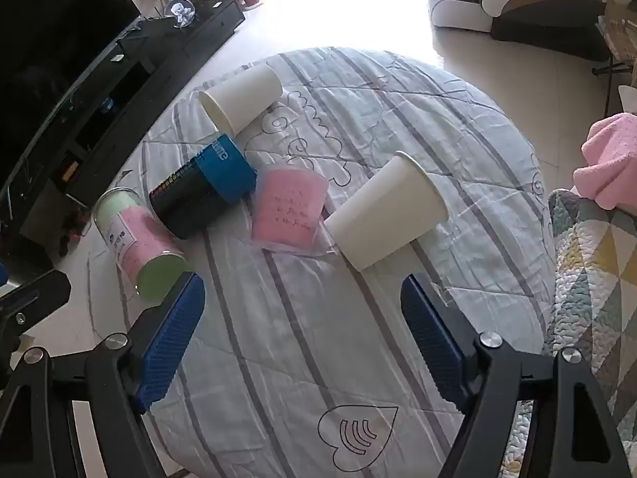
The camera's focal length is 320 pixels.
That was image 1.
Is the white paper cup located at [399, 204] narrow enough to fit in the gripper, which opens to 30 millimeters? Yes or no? No
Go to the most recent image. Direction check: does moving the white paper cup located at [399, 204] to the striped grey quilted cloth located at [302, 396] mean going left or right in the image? left
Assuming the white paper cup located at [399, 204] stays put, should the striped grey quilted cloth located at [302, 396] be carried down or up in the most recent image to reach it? up
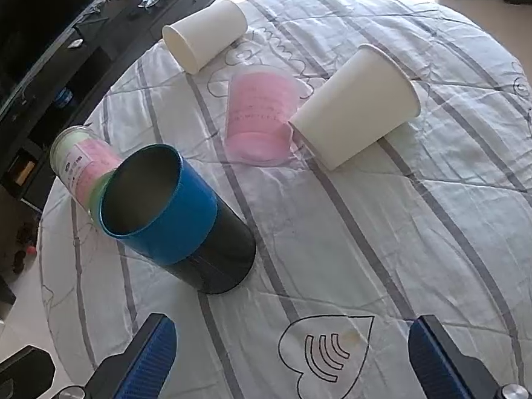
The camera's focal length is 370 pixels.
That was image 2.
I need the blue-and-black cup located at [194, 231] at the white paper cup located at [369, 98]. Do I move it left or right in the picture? right
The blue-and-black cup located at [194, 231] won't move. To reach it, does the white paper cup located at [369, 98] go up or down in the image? down
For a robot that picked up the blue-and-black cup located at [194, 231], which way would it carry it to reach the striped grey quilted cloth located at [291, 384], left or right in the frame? right
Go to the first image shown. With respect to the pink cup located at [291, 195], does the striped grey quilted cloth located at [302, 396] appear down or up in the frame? down
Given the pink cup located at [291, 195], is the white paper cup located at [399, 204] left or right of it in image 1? right
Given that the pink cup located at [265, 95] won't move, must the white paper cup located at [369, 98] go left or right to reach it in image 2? left
